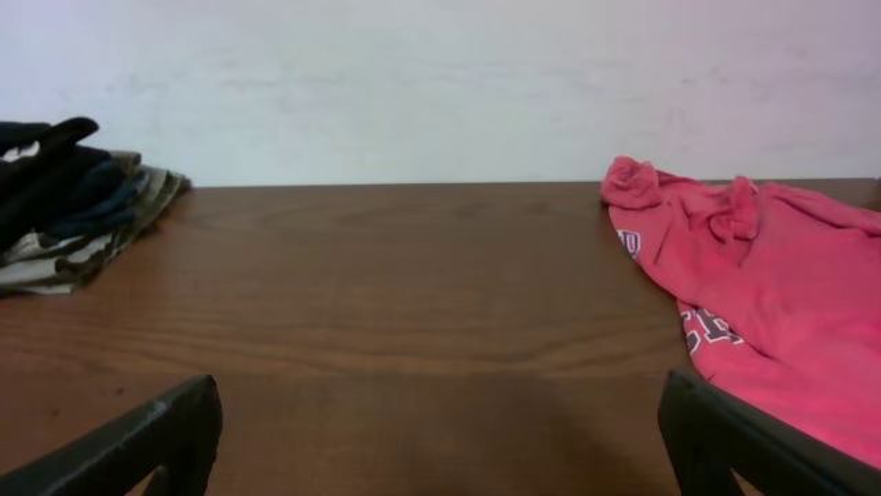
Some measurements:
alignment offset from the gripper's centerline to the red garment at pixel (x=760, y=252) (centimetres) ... 29.9 to the right, 10.5 down
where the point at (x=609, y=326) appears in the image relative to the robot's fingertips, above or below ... above
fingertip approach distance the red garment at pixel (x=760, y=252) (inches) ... 11.9
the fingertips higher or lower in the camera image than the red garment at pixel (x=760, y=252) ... lower
